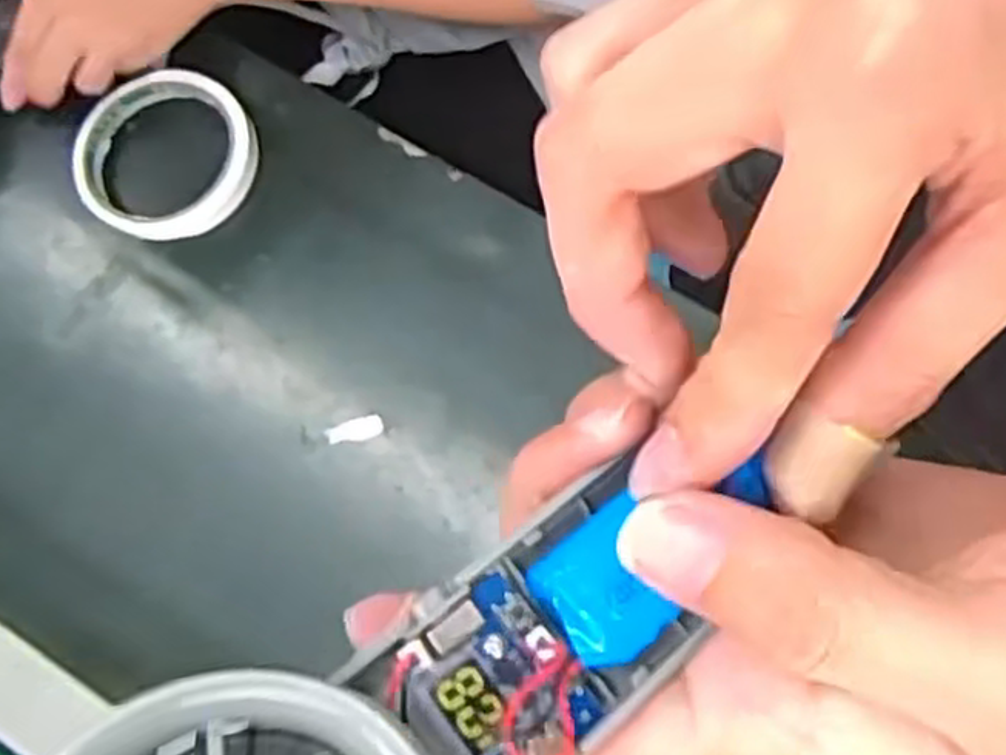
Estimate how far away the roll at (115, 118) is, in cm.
55.7
